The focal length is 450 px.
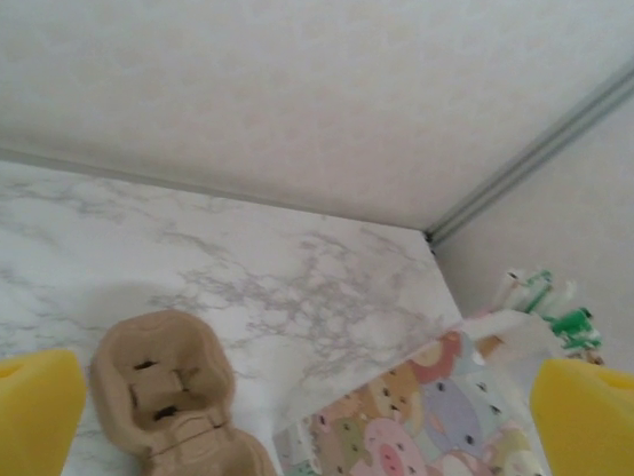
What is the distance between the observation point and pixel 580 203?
2.439 ft

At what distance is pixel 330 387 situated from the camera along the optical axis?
548mm

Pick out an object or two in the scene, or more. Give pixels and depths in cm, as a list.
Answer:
- bag (432, 435): 31.2 cm

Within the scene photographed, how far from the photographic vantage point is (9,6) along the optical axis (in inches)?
14.81

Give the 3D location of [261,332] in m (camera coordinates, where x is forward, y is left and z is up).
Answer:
(0.537, 0.067, -0.113)

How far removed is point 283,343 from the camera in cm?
54.6

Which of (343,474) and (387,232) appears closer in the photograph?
(343,474)

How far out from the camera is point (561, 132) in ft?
2.481

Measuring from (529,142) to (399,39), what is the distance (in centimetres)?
38.4

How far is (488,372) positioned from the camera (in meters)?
0.288

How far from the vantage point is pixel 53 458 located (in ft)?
0.276

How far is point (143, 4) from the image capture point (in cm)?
40.5

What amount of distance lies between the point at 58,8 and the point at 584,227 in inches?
30.36

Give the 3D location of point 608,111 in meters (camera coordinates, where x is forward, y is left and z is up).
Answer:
(0.717, -0.462, 0.201)

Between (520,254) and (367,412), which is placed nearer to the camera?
(367,412)

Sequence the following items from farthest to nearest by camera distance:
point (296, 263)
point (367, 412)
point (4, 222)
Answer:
1. point (296, 263)
2. point (4, 222)
3. point (367, 412)

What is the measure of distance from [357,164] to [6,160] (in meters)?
0.461

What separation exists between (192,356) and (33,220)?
22.6 cm
